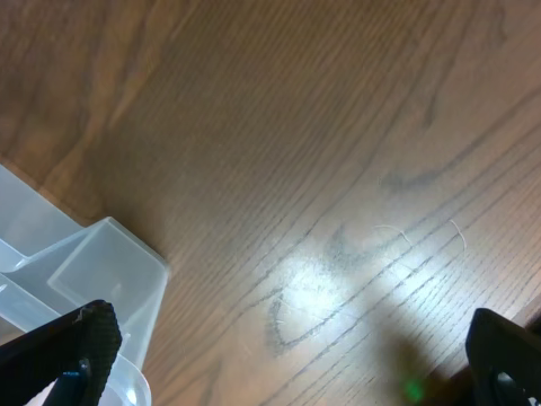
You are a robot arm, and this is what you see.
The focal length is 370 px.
depth at point <450, 300>	30.7 cm.
point <422, 59> range from camera	25.3 cm.
Euclidean point <143, 44>–point <422, 59>	19.3 cm.
viewer distance to point <143, 44>	25.0 cm.
